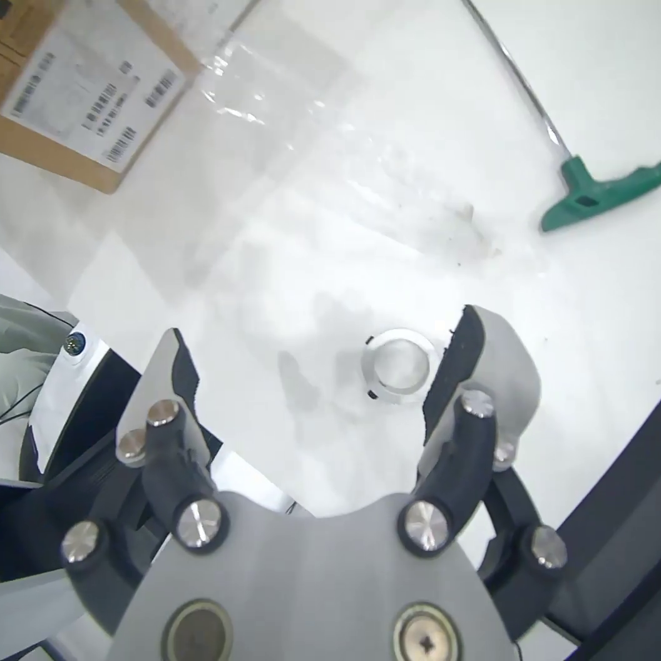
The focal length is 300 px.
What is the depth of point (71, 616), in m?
0.436
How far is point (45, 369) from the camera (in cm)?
68.2
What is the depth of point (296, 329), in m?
0.225
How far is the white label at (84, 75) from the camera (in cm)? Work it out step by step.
Physical span: about 9.0 cm
Edge pixels: (39, 45), (156, 124)
Span in the image = sqrt((156 - 39)^2 + (124 - 45)^2) = 141 px
Depth = focal length * physical span / span in the image = 300 * 9.0 / 141 = 19.1 cm
